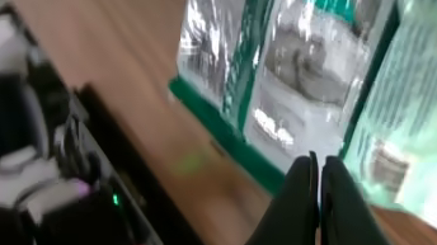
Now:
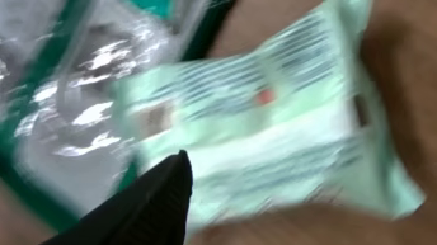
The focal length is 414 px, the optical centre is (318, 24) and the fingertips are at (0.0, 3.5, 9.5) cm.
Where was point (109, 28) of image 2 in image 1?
[297, 29]
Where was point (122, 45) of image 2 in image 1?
[313, 46]
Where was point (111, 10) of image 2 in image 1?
[294, 10]
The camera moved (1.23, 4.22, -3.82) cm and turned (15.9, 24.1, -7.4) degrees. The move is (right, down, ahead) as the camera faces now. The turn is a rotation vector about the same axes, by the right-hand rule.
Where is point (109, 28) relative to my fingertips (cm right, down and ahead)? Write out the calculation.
In image 1: (297, 29)
Lens distortion: small
With the camera's turn undone = (297, 29) rotated by (-15.9, -24.1, 7.4) degrees = (92, 141)
Parallax in y = 141 - 28 = 113 px
Pixels from centre = 141 - 24 = 117 px
Depth = (focal length × move down - pixels from centre × move ahead) / parallax = (414 × 4.22 - 117 × (-3.82)) / 113 = (1747.08 - (-446.94)) / 113 = 2194.02 / 113 = 19.4 cm
Right of the camera = (x - centre x) × depth / focal length = (109 - 318) × 19.4 / 414 = -9.8 cm
Down from the camera = (y - centre y) × depth / focal length = (28 - 24) × 19.4 / 414 = 0.2 cm
From the fingertips = (right, down, depth) - fingertips = (-9.8, 0.2, 19.4) - (0.0, 3.5, 9.5) = (-9.8, -3.3, 9.9) cm
Would closing now pinch that exact spot? no
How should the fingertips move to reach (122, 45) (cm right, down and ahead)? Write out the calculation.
In image 1: (313, 46)
Lens distortion: small
With the camera's turn undone = (313, 46) rotated by (-15.9, -24.1, 7.4) degrees = (108, 163)
Parallax in y = 163 - 45 = 118 px
Pixels from centre = 163 - 24 = 139 px
Depth = (focal length × move down - pixels from centre × move ahead) / parallax = (414 × 4.22 - 139 × (-3.82)) / 118 = (1747.08 - (-530.98)) / 118 = 2278.06 / 118 = 19.3 cm
Right of the camera = (x - centre x) × depth / focal length = (122 - 318) × 19.3 / 414 = -9.1 cm
Down from the camera = (y - centre y) × depth / focal length = (45 - 24) × 19.3 / 414 = 1.0 cm
From the fingertips = (right, down, depth) - fingertips = (-9.1, 1.0, 19.3) - (0.0, 3.5, 9.5) = (-9.1, -2.5, 9.8) cm
Would closing now pinch that exact spot? no
